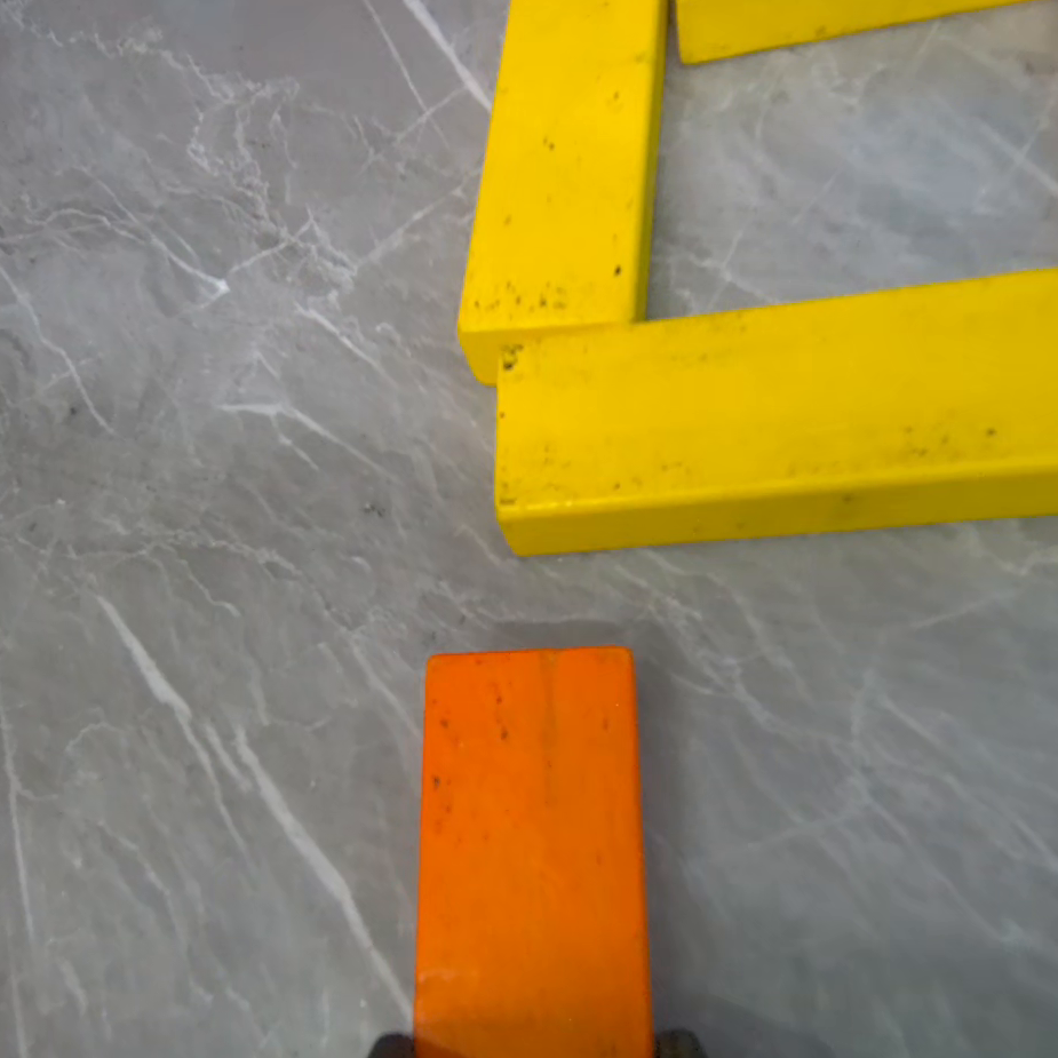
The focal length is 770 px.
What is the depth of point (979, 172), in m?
0.13
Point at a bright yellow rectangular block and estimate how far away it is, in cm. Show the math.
Position in the image: (572, 148)
Edge pixels: (485, 162), (652, 187)
Size in the image = √((652 − 485)² + (187 − 162)²) = 169 px
Real size ≈ 3.0 cm
Depth = focal length × real size ÷ size in the image = 770 × 3.0 ÷ 169 = 13.7 cm
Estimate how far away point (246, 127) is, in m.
0.18
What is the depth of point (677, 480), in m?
0.11
